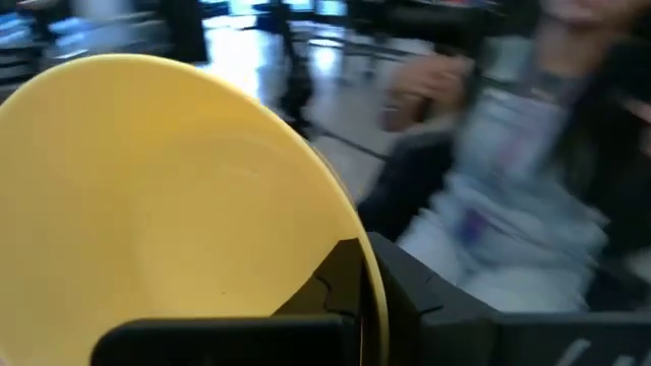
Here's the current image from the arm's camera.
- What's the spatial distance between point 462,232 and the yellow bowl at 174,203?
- 0.633 meters
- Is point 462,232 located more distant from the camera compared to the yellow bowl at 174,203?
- Yes
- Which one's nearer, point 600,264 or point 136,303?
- Point 136,303
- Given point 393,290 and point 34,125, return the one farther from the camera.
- Point 34,125
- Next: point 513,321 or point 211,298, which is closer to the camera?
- Point 513,321
